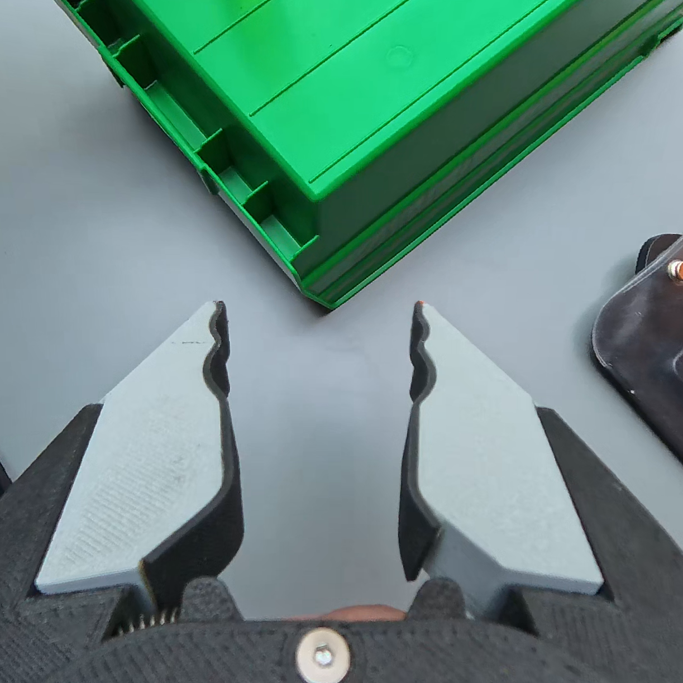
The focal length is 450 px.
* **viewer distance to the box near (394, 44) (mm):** 166
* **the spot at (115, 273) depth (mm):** 257
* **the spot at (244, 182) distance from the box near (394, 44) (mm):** 80
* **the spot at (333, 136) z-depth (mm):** 159
